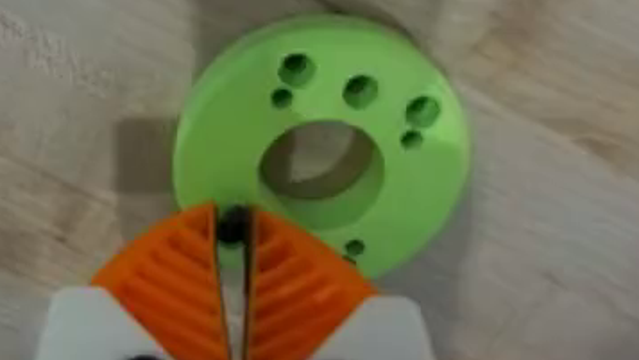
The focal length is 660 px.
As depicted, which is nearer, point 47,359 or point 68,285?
point 47,359

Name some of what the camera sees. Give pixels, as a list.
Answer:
- tiny dark screw (230, 226)

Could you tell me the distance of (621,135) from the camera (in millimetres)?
230

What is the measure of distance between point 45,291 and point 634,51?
211 mm

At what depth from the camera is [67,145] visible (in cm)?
20.3

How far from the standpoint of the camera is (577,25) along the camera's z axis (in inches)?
8.24

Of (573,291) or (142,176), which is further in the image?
(573,291)

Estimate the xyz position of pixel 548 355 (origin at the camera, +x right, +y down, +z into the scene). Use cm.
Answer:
(9.1, 7.1, 27.7)

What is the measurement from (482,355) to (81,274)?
162mm

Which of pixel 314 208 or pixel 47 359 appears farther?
pixel 314 208

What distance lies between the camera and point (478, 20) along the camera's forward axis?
0.203 meters

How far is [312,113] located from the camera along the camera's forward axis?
18.8cm

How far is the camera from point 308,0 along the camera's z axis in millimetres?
193

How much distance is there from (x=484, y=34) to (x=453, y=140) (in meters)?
0.034

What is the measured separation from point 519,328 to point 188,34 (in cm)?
17.2

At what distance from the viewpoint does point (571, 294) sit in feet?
0.861

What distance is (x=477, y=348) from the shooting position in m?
0.270

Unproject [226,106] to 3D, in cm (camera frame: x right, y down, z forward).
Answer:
(-2.6, -2.1, 18.4)
